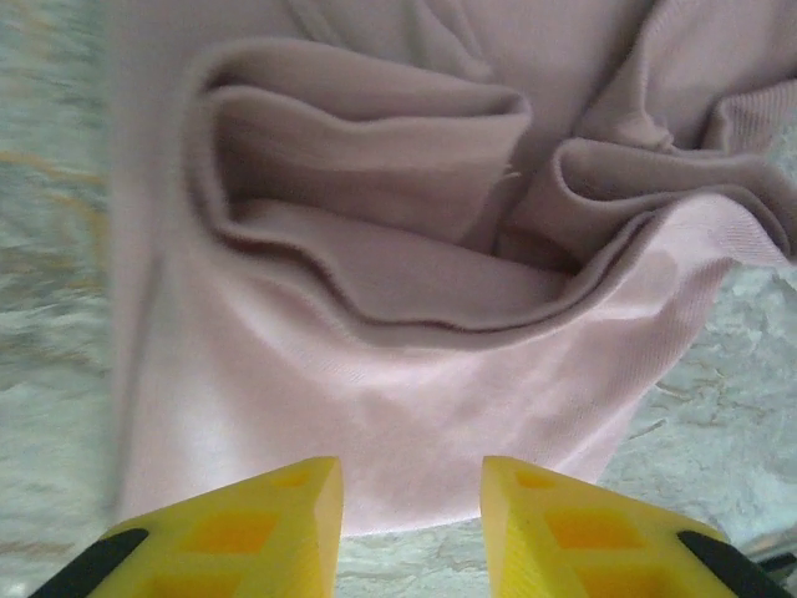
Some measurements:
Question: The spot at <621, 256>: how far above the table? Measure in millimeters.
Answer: 40

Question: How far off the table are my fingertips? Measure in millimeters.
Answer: 75

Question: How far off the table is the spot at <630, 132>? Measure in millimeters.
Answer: 19

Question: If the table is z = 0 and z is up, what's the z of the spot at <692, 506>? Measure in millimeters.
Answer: 0

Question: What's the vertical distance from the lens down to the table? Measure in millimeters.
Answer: 131

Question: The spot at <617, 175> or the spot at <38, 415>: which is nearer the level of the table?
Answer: spot at <38, 415>

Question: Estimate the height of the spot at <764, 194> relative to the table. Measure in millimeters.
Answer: 31

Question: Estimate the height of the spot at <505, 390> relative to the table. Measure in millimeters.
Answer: 16

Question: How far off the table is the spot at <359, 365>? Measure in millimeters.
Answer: 21

